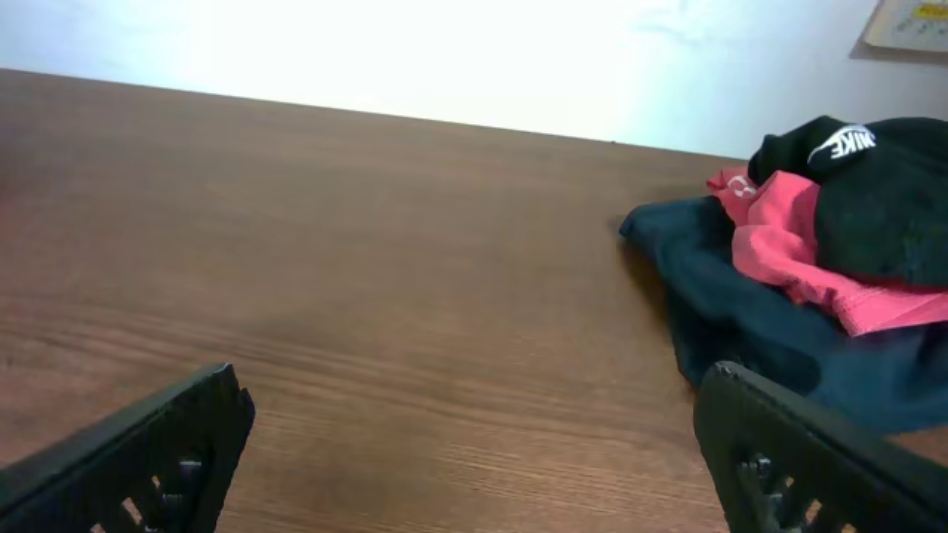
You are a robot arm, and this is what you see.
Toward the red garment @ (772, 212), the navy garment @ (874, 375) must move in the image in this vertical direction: up.
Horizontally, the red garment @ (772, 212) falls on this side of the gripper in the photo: right
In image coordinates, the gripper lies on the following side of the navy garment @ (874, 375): left.
